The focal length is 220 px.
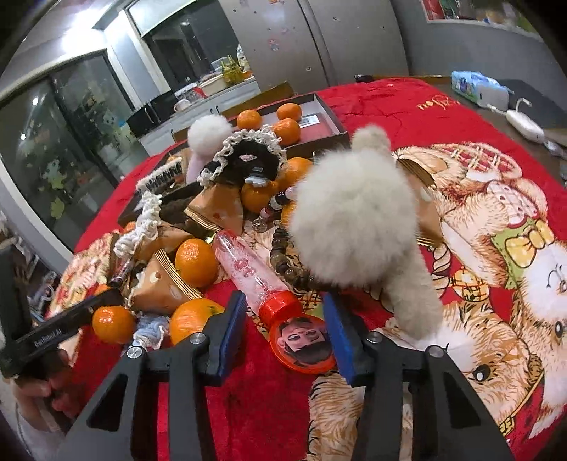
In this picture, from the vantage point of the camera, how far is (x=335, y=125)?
220 millimetres

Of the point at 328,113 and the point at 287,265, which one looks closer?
the point at 287,265

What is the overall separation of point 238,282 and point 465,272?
14.4cm

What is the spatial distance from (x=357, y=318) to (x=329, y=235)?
4.0 centimetres

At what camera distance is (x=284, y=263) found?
0.466 ft

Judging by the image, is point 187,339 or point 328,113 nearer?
point 187,339

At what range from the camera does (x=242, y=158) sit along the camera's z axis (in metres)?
0.157

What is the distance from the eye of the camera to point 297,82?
1.002 m

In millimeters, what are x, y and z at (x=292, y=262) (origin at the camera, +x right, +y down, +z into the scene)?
(7, 15, 149)

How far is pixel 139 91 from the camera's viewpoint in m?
1.543

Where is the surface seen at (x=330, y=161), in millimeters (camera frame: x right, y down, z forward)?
(21, -35, 90)

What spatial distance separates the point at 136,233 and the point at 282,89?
77.6 cm

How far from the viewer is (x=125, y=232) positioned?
0.227 meters

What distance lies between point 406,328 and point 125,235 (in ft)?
0.678

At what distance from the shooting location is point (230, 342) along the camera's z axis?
0.082 meters

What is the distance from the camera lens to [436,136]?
0.623 ft

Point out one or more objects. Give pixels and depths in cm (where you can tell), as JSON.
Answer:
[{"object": "wipes pack", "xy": [474, 83]}, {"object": "bead bracelet", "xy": [284, 254]}, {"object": "clear tube", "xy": [248, 266]}, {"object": "fluffy beige toy", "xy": [354, 220], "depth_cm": 7.4}]

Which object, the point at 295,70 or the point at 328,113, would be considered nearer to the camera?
the point at 328,113
